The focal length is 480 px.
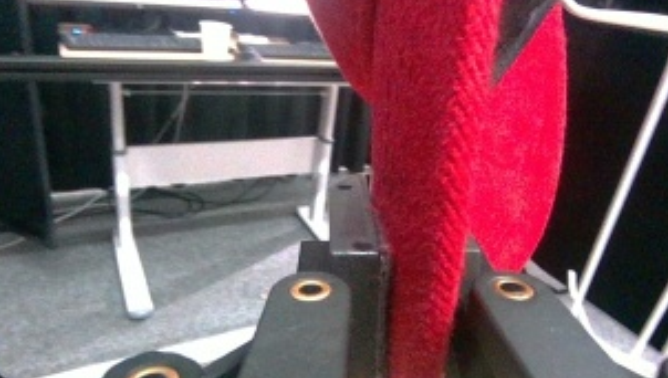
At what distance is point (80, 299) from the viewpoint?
1.455m

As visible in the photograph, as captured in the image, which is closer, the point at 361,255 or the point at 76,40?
the point at 361,255

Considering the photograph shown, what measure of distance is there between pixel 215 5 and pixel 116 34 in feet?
1.024

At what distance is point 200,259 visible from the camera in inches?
67.79

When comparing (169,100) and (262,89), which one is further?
(262,89)

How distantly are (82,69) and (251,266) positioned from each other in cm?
99.0

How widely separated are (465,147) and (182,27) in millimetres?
1547

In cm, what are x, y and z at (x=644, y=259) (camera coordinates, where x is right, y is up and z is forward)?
(70.7, -16.1, 107.5)

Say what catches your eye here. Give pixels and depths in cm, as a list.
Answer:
- red cloth (445, 155): 7.3 cm

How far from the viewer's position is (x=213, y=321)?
1.440 m

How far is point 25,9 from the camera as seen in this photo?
1.198 m

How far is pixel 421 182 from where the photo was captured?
7.6 cm

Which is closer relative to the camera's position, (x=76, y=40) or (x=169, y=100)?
(x=76, y=40)

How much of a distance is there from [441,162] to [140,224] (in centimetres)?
197.5

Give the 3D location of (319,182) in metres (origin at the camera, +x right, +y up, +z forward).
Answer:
(-0.056, 0.025, 1.896)

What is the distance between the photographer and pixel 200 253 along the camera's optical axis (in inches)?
69.29

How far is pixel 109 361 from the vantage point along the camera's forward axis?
1.255 m

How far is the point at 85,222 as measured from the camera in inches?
72.48
